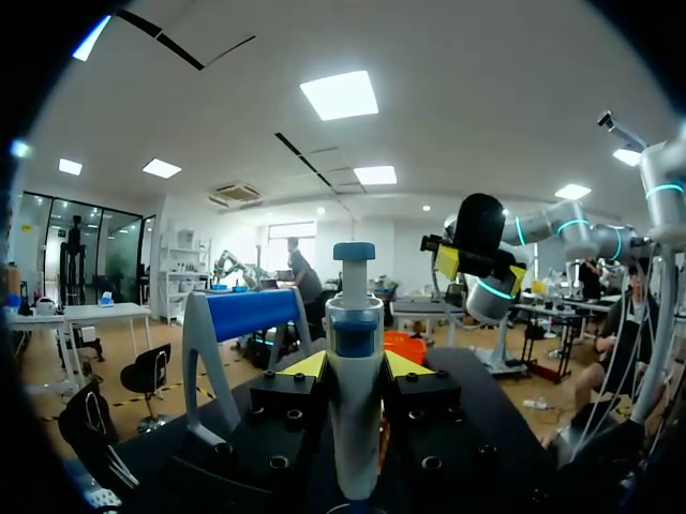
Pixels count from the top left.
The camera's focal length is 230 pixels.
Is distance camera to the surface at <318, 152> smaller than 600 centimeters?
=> yes
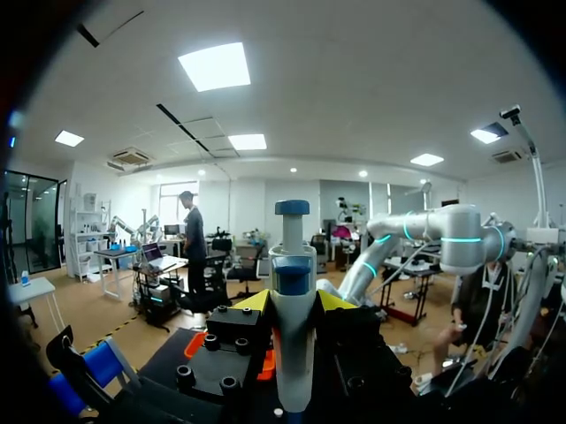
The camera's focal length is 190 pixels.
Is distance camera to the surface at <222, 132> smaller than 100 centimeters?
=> no
